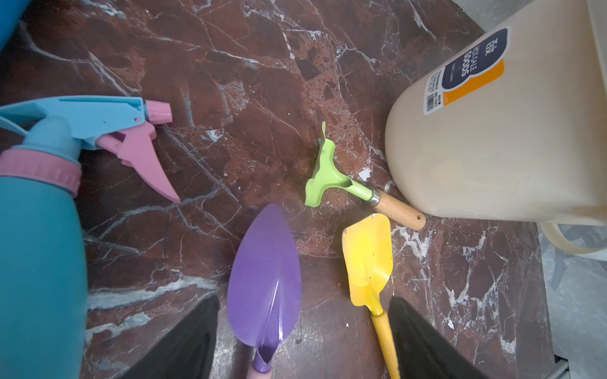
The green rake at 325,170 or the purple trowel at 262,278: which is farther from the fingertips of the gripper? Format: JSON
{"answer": "green rake"}
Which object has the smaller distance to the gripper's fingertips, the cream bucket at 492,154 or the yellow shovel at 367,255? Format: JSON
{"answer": "yellow shovel"}
